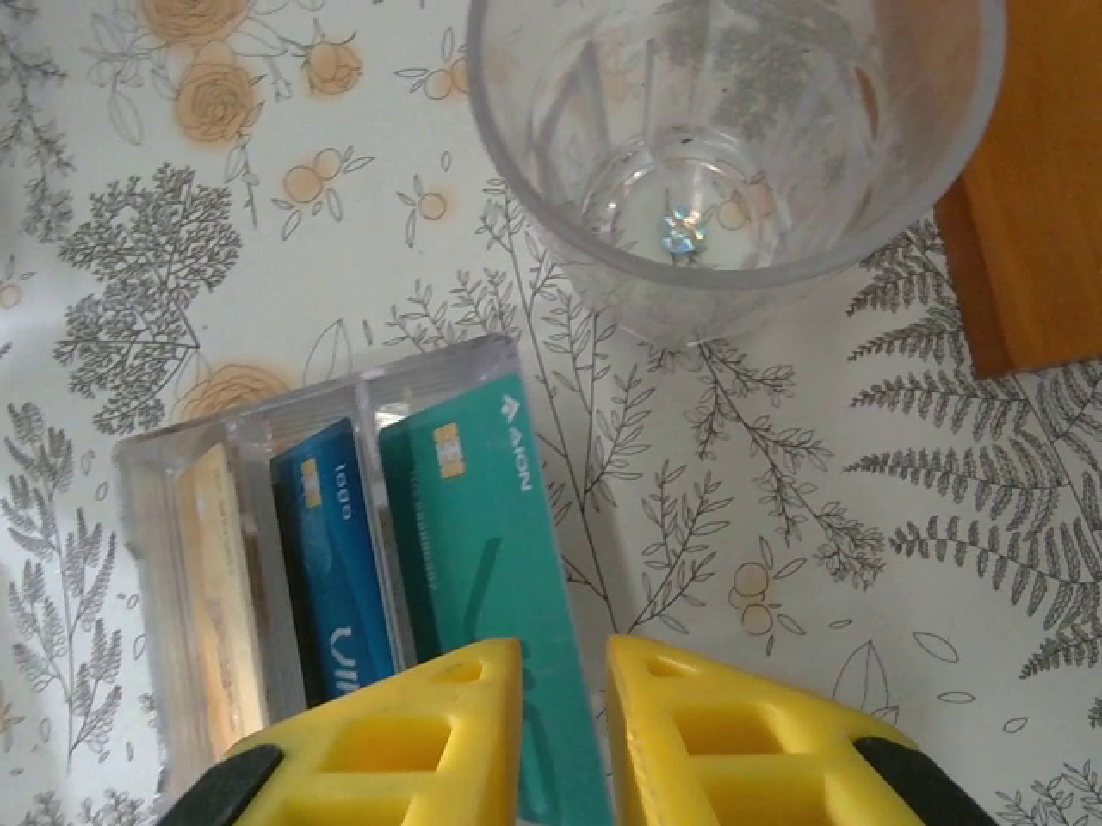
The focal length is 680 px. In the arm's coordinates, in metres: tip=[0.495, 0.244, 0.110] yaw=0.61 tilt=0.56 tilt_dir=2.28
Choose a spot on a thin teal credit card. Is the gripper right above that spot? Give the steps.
Thin teal credit card: at (484, 577)
Going straight down, the gripper lands at: (573, 625)
Error right in the image ≈ -0.017 m
Error up in the image ≈ 0.008 m
Image right, in the arm's axes = (cos(yaw), sin(yaw)) = (cos(0.61), sin(0.61)) = (0.820, 0.573)
Image up, in the arm's axes = (-sin(yaw), cos(yaw)) = (-0.573, 0.820)
Move = error right · image right + error up · image up = -0.017 · (0.820, 0.573) + 0.008 · (-0.573, 0.820) = (-0.019, -0.003) m
Target = tip + move = (0.495, 0.244) + (-0.019, -0.003) = (0.476, 0.241) m
Distance to move = √((-0.019)² + (-0.003)²) = 0.019 m
Lined up (within 0.02 m)? 0.019 < 0.02, so yes
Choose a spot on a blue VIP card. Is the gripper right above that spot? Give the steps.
Blue VIP card: at (315, 477)
Going straight down, the gripper lands at: (573, 625)
Error right in the image ≈ -0.058 m
Error up in the image ≈ 0.029 m
Image right, in the arm's axes = (cos(yaw), sin(yaw)) = (cos(0.61), sin(0.61)) = (0.820, 0.573)
Image up, in the arm's axes = (-sin(yaw), cos(yaw)) = (-0.573, 0.820)
Move = error right · image right + error up · image up = -0.058 · (0.820, 0.573) + 0.029 · (-0.573, 0.820) = (-0.064, -0.009) m
Target = tip + move = (0.495, 0.244) + (-0.064, -0.009) = (0.431, 0.235) m
Distance to move = √((-0.064)² + (-0.009)²) = 0.065 m
Lined up (within 0.02 m)? 0.065 ≥ 0.02, so no
